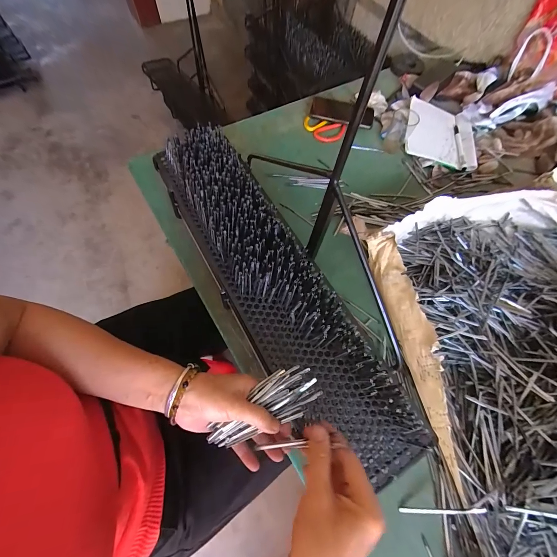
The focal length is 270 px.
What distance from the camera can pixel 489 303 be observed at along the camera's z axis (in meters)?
0.45

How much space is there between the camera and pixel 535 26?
28.33 inches

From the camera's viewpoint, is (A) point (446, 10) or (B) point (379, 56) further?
(A) point (446, 10)

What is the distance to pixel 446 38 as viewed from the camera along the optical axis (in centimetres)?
90.4

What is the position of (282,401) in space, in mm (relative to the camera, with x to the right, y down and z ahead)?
(4, 143, 314)

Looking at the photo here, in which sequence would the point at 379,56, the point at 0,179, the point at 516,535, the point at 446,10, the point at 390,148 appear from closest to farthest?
the point at 379,56
the point at 516,535
the point at 390,148
the point at 446,10
the point at 0,179

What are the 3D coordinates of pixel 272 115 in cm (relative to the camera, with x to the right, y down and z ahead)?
(-1.5, -41.9, 69.5)

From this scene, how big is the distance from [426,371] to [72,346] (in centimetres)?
47.0

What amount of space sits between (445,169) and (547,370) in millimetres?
465

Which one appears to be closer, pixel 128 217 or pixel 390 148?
pixel 390 148

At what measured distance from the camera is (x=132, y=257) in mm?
1185

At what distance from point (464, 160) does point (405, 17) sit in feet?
2.38

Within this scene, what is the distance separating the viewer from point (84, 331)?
310 millimetres

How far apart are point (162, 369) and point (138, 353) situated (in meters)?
0.04

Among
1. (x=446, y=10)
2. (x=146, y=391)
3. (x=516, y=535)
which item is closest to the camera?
(x=146, y=391)

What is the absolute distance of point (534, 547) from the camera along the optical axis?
326 millimetres

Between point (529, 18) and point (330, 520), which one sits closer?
point (330, 520)

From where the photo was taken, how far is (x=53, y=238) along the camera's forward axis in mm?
1255

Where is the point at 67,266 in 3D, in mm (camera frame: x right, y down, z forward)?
(-955, -55, 1219)

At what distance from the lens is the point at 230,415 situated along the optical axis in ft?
0.94

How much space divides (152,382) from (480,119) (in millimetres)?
989

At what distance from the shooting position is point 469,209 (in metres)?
0.57

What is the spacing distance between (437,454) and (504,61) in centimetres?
105.7
